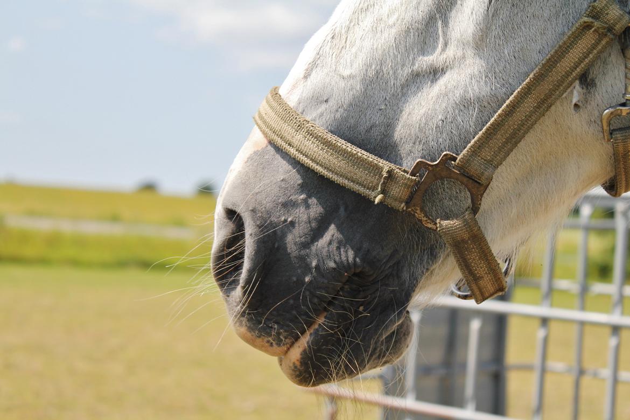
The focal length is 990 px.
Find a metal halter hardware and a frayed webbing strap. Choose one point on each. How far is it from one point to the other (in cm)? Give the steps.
Metal halter hardware: at (438, 175), depth ≈ 70.4 cm
Frayed webbing strap: at (332, 154), depth ≈ 70.9 cm
Gap in the image plane ≈ 7.7 cm
Depth gap = 70.9 − 70.4 = 0.5 cm
Straight-line distance = √(gap in the image plane² + depth gap²) = √(7.7² + 0.5²) = 7.7 cm
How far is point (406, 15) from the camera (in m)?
0.72
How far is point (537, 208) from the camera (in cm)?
74.6
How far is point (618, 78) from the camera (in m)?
0.69
